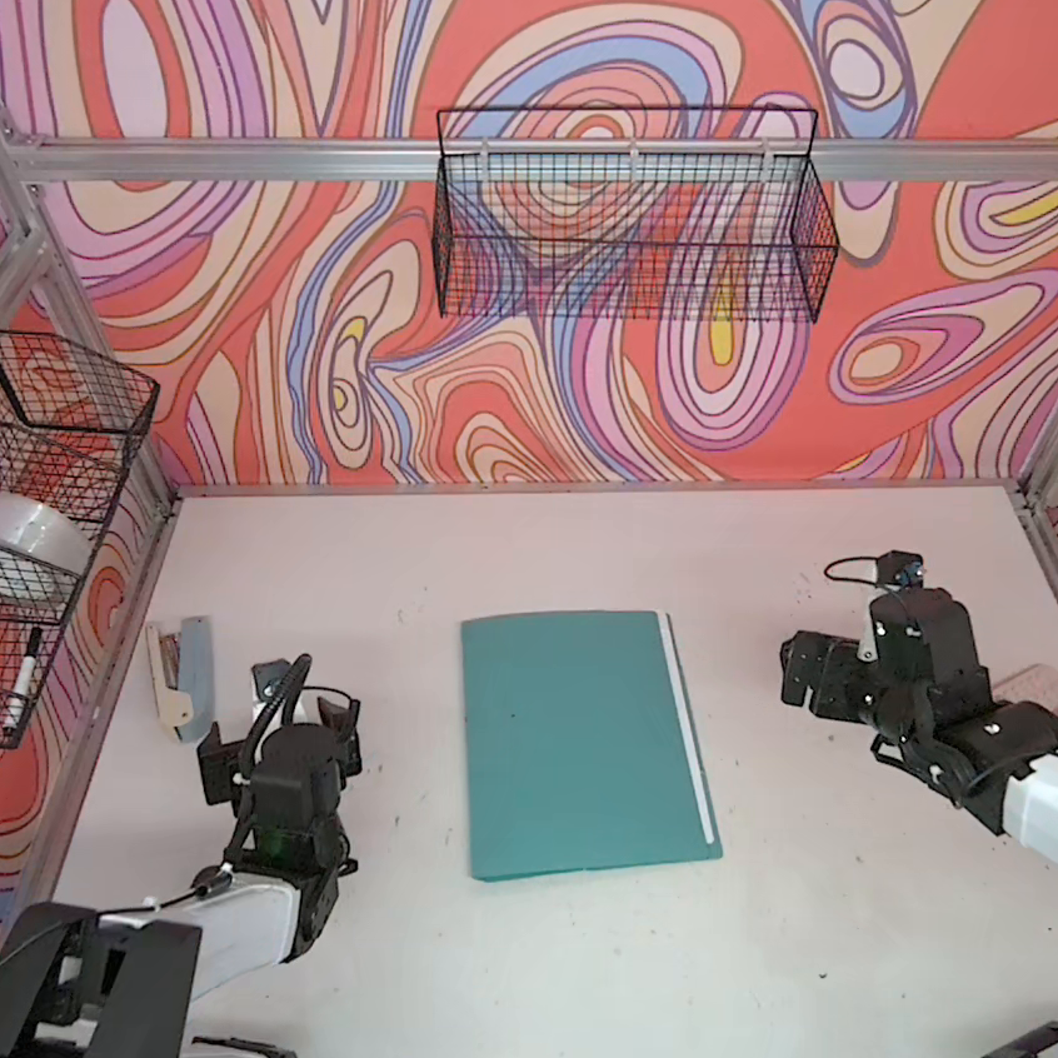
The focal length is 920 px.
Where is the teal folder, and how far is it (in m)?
(587, 748), 0.979 m
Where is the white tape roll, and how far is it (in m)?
(44, 530), 0.772 m
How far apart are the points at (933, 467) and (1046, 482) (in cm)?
14.8
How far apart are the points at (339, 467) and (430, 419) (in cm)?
15.3
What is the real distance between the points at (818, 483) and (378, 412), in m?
0.61
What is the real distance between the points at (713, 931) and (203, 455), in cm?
87.8
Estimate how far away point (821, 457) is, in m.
1.26
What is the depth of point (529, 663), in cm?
105.3
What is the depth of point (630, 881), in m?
0.89
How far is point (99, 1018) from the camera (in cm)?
48.1
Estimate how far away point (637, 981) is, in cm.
83.9
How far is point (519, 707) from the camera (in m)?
1.01
